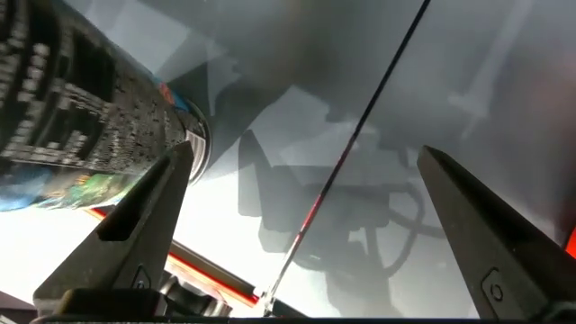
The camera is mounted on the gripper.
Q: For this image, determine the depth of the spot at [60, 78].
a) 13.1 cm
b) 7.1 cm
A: b)
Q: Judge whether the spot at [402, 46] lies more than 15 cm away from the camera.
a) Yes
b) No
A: a)
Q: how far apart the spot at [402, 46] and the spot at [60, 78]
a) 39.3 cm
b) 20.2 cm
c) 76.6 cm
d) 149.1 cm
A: b)
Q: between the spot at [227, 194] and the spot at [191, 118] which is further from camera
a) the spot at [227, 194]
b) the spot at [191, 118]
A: a)
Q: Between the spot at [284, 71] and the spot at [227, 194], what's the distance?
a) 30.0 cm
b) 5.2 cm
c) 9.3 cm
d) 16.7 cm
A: c)
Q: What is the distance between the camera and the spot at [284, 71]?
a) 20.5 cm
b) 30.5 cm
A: a)
